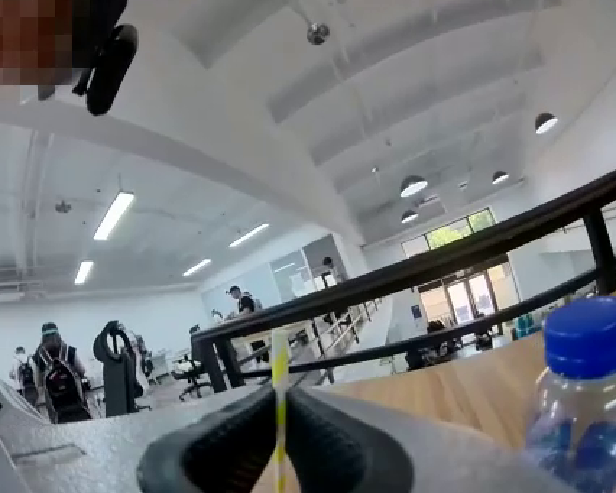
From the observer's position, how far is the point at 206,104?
1.73m

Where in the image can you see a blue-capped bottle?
(584, 406)

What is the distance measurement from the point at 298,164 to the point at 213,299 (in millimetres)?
4597

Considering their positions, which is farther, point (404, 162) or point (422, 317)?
point (422, 317)

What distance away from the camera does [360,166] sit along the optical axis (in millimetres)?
5155

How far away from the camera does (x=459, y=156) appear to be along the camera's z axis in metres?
5.55

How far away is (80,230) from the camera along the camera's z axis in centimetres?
306.2

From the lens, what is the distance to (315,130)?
3.86 meters

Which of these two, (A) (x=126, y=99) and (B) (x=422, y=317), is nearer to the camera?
(A) (x=126, y=99)

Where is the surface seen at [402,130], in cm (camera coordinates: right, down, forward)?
(200.7, -244.4, 435.5)

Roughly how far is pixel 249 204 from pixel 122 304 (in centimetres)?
460.6

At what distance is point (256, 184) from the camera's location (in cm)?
210.6

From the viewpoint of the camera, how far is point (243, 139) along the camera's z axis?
2.12 metres

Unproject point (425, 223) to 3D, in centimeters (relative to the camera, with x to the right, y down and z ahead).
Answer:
(364.0, -77.6, 657.0)

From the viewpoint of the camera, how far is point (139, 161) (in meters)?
2.70

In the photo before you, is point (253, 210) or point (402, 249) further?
point (402, 249)

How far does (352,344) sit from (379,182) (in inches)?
181.60

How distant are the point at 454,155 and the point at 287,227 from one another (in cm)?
502.5

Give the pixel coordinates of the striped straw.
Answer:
(279, 375)
